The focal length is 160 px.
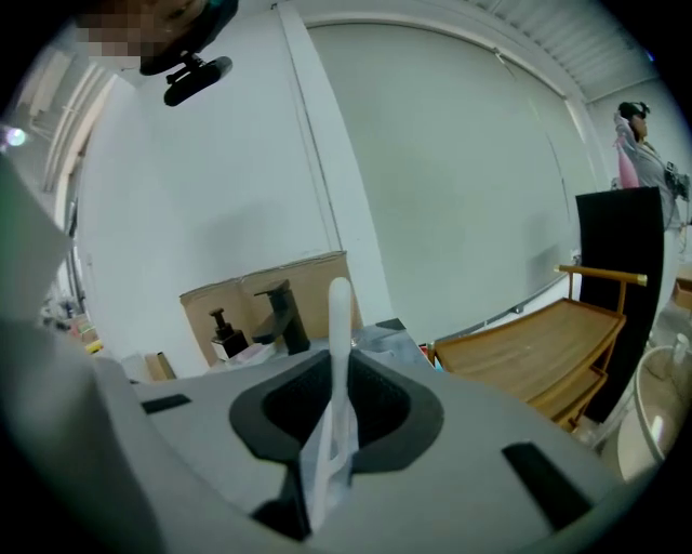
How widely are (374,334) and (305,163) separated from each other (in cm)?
48.6

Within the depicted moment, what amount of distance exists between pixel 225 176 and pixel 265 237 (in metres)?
0.250

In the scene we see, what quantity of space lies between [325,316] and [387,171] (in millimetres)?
570

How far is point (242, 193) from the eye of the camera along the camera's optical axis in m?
0.406

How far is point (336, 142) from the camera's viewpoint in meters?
0.377

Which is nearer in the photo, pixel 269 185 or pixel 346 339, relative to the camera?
pixel 346 339

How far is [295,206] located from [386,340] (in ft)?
1.332

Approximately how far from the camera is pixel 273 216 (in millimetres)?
419

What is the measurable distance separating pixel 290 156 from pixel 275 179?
0.080 meters

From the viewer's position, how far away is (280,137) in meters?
0.388

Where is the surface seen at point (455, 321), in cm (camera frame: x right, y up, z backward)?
(51.9, -23.6, -67.5)

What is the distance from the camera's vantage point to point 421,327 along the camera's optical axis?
2.200 feet

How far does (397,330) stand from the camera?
355 millimetres

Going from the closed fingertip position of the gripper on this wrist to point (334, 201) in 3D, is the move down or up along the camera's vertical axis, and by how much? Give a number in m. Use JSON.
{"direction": "up", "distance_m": 0.235}

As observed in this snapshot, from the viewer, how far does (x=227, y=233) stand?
420 mm

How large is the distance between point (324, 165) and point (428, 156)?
19.09 inches

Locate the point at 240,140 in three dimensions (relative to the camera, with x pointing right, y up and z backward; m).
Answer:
(-0.337, 0.421, -0.380)

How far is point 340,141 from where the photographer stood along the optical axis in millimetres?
376

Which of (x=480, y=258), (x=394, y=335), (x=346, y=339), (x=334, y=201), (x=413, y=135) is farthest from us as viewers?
(x=480, y=258)

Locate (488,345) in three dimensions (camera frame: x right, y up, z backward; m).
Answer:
(0.408, -0.212, -0.360)

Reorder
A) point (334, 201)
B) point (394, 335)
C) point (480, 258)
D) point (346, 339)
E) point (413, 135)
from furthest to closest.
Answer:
1. point (480, 258)
2. point (413, 135)
3. point (334, 201)
4. point (394, 335)
5. point (346, 339)

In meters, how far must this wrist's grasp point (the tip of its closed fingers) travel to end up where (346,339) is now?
0.015

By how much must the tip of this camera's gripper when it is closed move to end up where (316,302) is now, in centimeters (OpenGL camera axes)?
(-7.2, -2.6, -31.1)

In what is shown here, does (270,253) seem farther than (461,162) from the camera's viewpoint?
No

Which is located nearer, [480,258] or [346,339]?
[346,339]

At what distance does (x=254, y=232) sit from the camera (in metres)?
0.423

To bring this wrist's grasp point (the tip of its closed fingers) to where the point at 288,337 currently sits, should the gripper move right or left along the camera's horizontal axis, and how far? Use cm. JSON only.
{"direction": "left", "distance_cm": 12.0}
